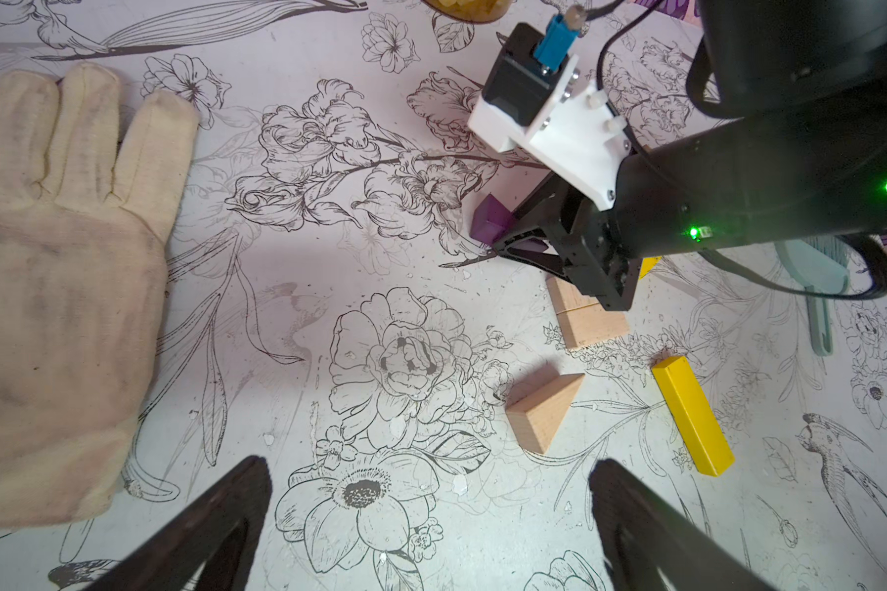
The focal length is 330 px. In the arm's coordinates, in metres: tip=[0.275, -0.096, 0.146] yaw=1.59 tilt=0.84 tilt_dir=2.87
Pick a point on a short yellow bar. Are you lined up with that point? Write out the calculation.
Short yellow bar: pixel (680, 388)
Going straight down, the gripper lands at: (367, 440)
Error right in the picture ≈ 0.267 m
Error up in the picture ≈ 0.034 m
Picture right, in the arm's axes = (cos(yaw), sin(yaw)) = (cos(1.59), sin(1.59)) = (-0.019, 1.000)
Picture up, in the arm's axes = (-sin(yaw), cos(yaw)) = (-1.000, -0.019)
Move = error right × picture right + error up × picture up = 0.267 × (-0.019, 1.000) + 0.034 × (-1.000, -0.019) = (-0.039, 0.266) m
New position = tip + move = (0.275, -0.096) + (-0.039, 0.266) = (0.236, 0.170) m
Length of the move = √((-0.039)² + 0.266²) = 0.269 m
Lined up (within 0.02 m)? 0.269 ≥ 0.02, so no
